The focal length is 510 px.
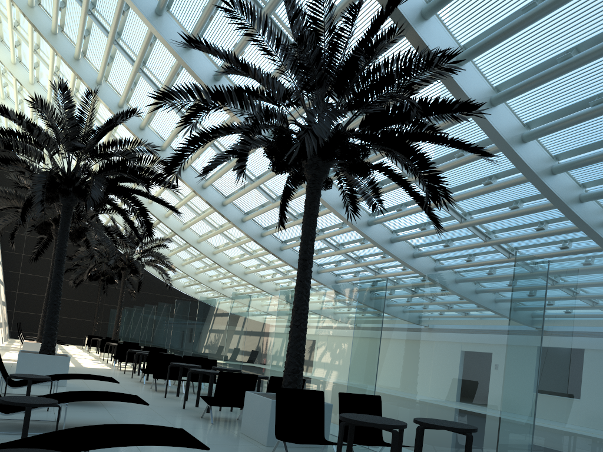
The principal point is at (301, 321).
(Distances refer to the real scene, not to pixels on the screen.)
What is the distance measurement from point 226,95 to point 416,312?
13.5 ft

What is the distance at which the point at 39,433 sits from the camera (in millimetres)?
6095

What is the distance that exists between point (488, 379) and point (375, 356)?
218 cm

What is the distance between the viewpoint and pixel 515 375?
5.27 metres

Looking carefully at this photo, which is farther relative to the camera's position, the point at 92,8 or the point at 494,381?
the point at 92,8

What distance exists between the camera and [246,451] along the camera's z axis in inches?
259

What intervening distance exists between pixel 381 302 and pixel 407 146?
90.9 inches

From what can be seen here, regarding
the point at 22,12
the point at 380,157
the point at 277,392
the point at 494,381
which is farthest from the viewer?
the point at 22,12

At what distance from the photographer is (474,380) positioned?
620cm

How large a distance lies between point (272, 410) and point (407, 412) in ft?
6.21

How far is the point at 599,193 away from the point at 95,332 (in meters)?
29.0

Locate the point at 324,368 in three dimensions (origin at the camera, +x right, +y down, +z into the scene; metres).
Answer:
(0.41, 0.85, 9.37)

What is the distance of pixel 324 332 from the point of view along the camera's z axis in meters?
9.52

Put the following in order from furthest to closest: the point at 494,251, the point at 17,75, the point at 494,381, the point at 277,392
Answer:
the point at 17,75, the point at 494,251, the point at 277,392, the point at 494,381

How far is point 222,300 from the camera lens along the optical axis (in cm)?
1496

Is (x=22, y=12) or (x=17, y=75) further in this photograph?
(x=17, y=75)

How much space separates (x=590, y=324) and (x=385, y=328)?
3.28 m

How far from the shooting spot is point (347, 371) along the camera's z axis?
8667mm

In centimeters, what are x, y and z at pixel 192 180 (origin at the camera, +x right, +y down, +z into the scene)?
(-400, -520, 1892)

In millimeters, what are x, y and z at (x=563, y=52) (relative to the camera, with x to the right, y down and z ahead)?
(4079, -4200, 8000)

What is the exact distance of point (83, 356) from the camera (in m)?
22.6

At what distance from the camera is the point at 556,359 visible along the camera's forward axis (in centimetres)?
527

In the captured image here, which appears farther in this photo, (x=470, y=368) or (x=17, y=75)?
(x=17, y=75)
